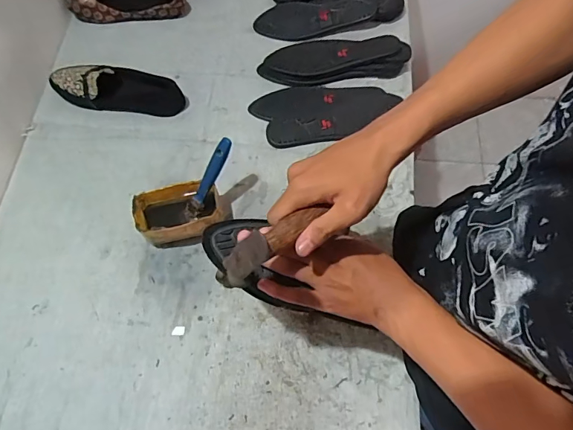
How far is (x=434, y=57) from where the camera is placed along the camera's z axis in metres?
1.490

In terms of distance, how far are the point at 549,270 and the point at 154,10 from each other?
847mm

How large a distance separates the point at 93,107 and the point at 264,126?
1.047 feet

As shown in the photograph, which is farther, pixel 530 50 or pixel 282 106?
pixel 282 106

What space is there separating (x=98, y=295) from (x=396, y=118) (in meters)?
0.515

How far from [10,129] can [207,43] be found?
0.393 m

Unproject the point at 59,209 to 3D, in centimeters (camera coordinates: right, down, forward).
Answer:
(-37.8, -0.9, 70.4)

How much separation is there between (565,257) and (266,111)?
58.0cm

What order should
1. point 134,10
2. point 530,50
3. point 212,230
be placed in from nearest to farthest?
1. point 530,50
2. point 212,230
3. point 134,10

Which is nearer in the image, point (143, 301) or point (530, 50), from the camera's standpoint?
point (530, 50)

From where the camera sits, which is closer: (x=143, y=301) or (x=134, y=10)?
(x=143, y=301)

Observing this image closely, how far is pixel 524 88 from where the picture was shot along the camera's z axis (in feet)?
1.244

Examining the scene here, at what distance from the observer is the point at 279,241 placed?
1.229ft

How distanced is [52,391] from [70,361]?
0.145 ft

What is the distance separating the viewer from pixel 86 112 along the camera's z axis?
2.573 feet

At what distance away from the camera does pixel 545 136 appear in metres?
0.343

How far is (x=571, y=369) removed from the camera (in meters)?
0.244

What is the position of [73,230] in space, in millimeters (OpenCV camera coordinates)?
(-348, 25, 691)

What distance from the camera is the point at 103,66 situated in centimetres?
78.4

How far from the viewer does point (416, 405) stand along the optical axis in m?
0.550

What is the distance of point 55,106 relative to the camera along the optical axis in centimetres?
79.8

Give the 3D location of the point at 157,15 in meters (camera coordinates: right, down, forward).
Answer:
(-0.263, -0.404, 0.856)

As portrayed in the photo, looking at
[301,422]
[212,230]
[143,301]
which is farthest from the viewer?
[143,301]
